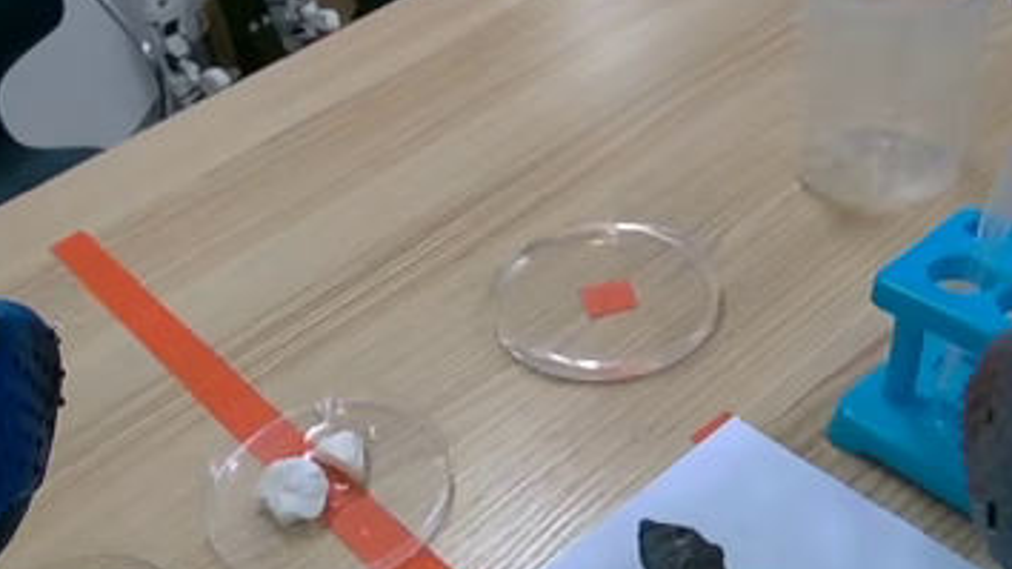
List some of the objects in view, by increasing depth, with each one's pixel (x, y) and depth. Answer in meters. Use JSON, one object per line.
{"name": "white cotton piece", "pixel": [293, 490], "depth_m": 0.398}
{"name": "white cotton piece", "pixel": [341, 450], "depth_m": 0.411}
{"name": "clear glass petri dish", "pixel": [593, 301], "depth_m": 0.464}

